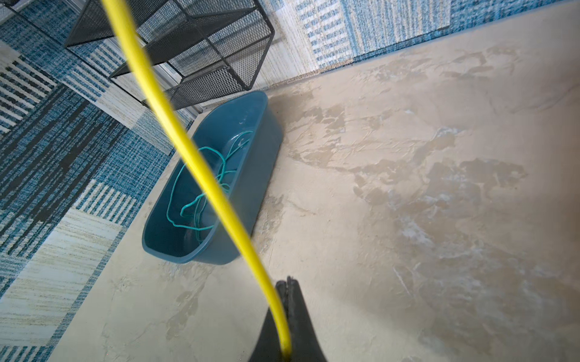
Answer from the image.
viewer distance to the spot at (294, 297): 80 mm
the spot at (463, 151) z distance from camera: 182 mm
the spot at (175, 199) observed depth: 322 mm
